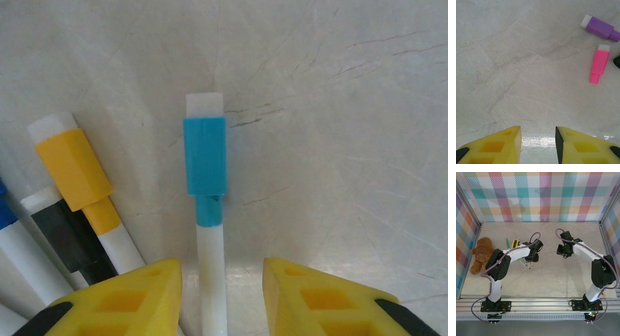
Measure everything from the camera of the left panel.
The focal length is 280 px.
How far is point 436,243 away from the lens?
0.10 m

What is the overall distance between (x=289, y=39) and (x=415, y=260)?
90 mm

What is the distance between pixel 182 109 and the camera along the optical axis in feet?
0.30

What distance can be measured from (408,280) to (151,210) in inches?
3.86

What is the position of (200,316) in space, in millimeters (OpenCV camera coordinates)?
(-8, 58, 106)

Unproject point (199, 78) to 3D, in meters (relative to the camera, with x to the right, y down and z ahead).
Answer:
(-0.007, -0.029, 0.088)

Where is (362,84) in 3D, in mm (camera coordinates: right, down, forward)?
(45, -27, 87)

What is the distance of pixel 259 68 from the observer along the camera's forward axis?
8.7cm

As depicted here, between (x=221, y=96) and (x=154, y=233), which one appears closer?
(x=221, y=96)

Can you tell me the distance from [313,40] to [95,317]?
0.10 m

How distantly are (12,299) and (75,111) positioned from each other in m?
0.08

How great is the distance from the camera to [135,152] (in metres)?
0.09

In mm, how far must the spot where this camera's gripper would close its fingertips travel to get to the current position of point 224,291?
9

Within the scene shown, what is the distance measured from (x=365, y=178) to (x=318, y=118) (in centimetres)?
2.7

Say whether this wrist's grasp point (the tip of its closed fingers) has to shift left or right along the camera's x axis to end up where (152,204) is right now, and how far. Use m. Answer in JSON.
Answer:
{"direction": "left", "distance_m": 0.025}

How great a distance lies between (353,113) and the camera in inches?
3.50

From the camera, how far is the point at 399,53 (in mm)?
85

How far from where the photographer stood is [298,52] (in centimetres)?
8.6

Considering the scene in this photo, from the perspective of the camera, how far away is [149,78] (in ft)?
0.29

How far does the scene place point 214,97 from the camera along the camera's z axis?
0.256 ft

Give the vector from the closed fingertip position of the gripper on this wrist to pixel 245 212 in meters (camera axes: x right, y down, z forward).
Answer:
(0.008, -0.020, 0.004)

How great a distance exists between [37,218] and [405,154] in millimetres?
124
